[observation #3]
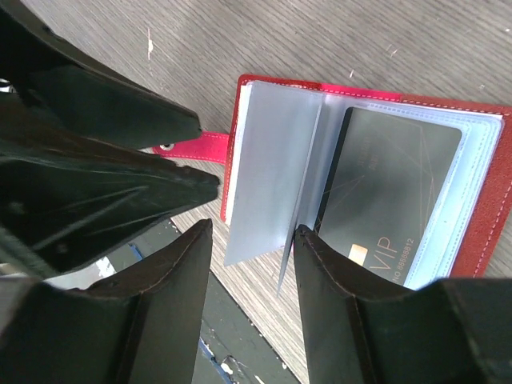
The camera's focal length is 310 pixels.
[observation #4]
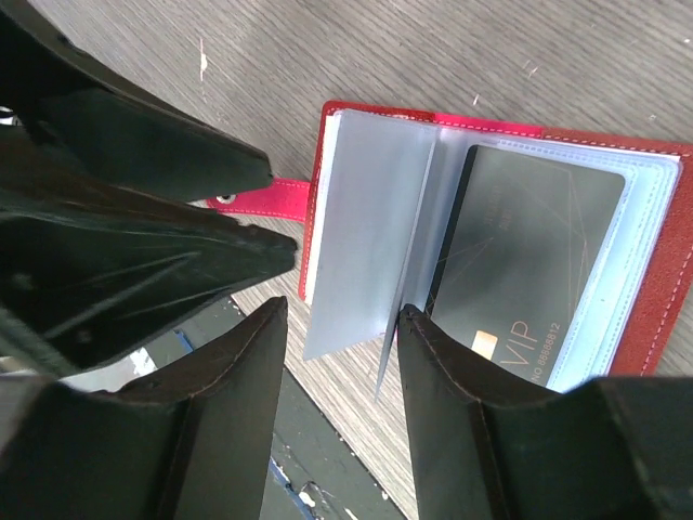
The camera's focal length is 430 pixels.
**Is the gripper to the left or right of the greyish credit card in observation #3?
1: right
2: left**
2

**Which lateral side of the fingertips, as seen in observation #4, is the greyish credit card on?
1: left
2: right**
2

